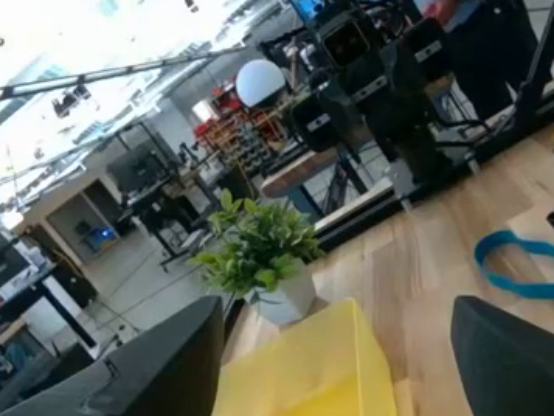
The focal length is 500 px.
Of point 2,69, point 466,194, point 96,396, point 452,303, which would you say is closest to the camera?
point 96,396

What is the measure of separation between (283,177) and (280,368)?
56.57 inches

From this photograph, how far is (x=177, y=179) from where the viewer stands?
5.072 m

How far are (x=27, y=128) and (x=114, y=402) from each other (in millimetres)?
5477

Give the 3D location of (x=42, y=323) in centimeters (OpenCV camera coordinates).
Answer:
(-200.4, 99.4, 434.4)

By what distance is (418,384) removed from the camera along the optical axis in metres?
0.388

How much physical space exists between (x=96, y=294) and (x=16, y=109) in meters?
1.905

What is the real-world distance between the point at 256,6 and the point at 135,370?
538.4 cm

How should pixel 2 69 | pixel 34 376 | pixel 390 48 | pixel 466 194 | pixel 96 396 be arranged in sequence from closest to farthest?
pixel 96 396, pixel 390 48, pixel 466 194, pixel 34 376, pixel 2 69

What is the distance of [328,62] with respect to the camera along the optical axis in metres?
0.582

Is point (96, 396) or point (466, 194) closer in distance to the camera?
point (96, 396)

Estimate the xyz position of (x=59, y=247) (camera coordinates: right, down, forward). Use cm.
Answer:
(-208.8, 38.6, 492.4)

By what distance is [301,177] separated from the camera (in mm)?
1923

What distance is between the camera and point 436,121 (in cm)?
72.9

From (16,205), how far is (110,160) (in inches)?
38.23

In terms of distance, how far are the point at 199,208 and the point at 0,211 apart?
184.9 centimetres

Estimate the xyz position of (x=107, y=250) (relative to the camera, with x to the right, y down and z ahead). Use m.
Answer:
(-1.656, 0.424, 5.002)

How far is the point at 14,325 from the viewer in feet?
13.543

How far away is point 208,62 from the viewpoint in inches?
201.04

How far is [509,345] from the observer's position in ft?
0.261

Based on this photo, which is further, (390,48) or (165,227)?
(165,227)

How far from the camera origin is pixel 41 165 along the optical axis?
16.313 feet

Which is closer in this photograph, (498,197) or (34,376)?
(498,197)
